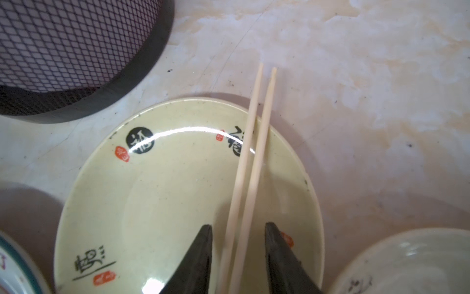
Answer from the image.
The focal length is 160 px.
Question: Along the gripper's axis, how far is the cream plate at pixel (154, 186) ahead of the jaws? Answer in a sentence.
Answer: Along the gripper's pointing direction, the cream plate at pixel (154, 186) lies ahead of the fingertips by 0.030 m.

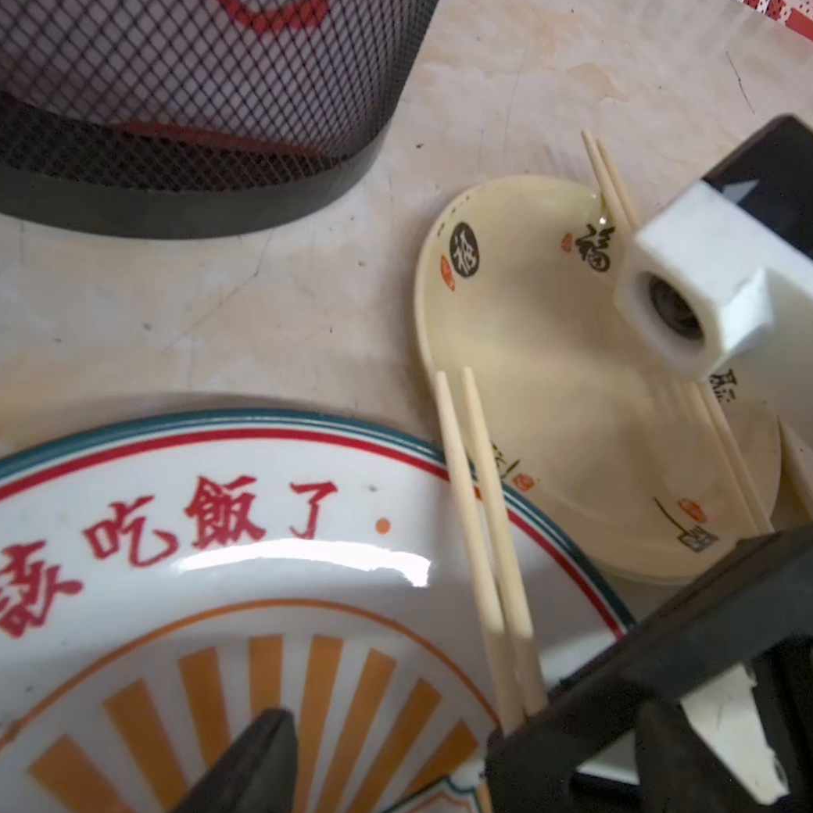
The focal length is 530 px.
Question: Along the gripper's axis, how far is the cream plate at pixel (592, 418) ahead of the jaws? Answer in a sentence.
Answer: Along the gripper's pointing direction, the cream plate at pixel (592, 418) lies ahead of the fingertips by 0.106 m.

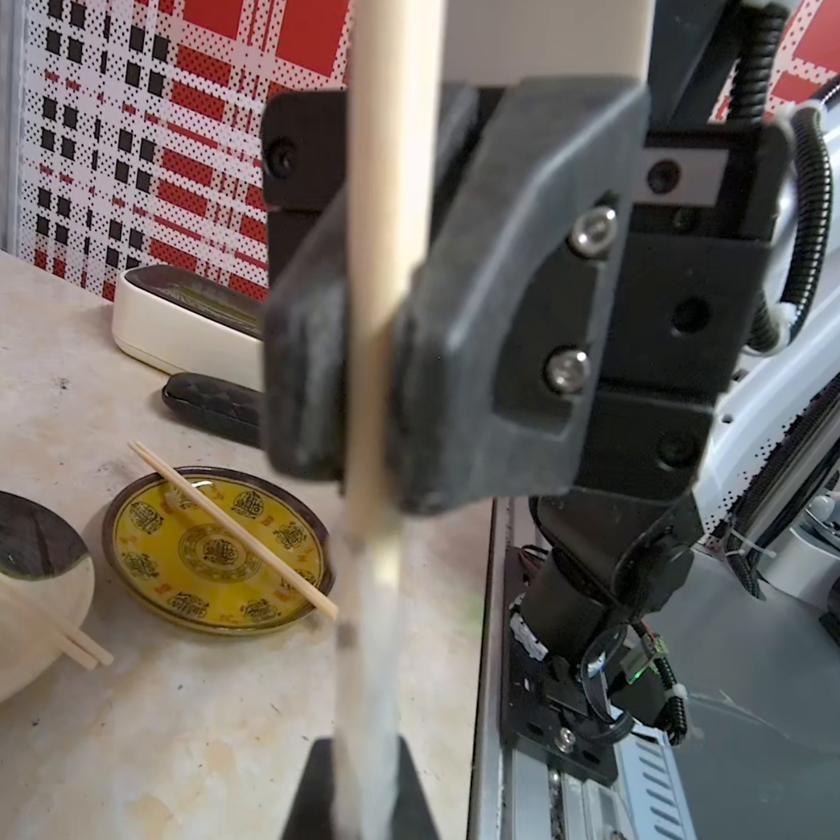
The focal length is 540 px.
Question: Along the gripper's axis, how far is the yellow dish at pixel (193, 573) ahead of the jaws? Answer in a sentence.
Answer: Along the gripper's pointing direction, the yellow dish at pixel (193, 573) lies ahead of the fingertips by 0.208 m.

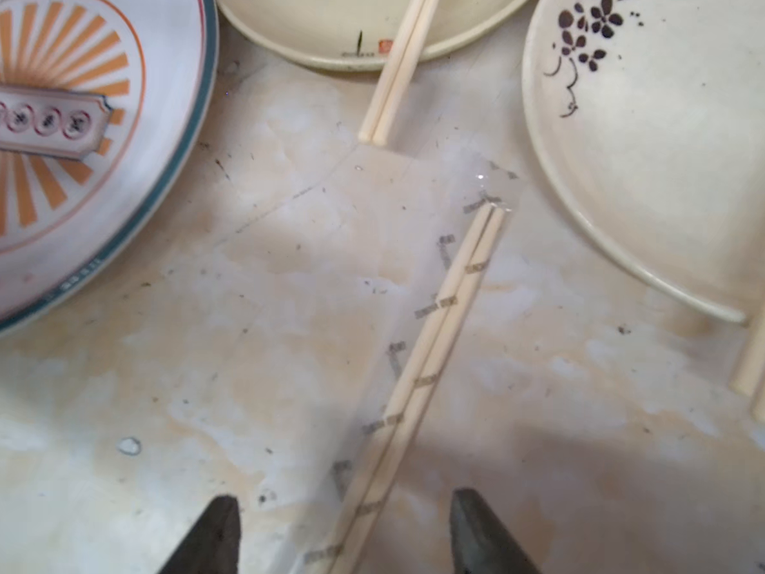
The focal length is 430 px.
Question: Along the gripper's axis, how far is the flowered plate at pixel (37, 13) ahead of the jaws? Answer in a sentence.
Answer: Along the gripper's pointing direction, the flowered plate at pixel (37, 13) lies ahead of the fingertips by 0.171 m.

